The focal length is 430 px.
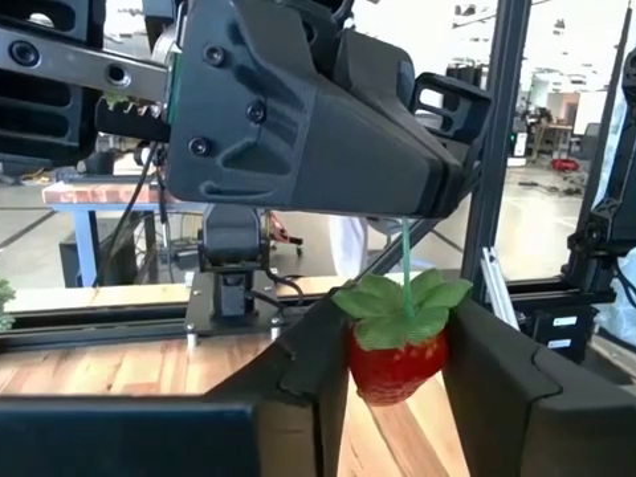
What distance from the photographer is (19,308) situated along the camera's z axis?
2.061 feet

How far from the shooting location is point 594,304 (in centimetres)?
70.4

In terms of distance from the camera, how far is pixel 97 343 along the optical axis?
0.575 meters

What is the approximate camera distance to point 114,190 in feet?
5.216

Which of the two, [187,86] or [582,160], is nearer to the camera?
[187,86]

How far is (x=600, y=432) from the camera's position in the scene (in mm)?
42

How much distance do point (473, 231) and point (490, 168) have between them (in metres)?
0.096

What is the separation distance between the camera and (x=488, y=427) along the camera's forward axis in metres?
0.070

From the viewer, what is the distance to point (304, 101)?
111 millimetres

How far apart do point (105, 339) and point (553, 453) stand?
24.28 inches

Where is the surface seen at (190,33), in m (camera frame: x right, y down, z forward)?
(-0.033, -0.054, 0.116)

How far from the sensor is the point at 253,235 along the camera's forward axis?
0.572 m

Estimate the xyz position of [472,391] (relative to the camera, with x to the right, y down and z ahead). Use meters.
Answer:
(0.028, 0.028, 0.076)

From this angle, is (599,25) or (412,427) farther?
(599,25)

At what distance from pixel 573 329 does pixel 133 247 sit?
2227 millimetres

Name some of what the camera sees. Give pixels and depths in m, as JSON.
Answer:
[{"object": "red strawberry", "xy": [396, 358], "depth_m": 0.088}]

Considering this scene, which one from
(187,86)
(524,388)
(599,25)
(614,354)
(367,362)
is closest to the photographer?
(524,388)

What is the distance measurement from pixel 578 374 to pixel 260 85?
101mm
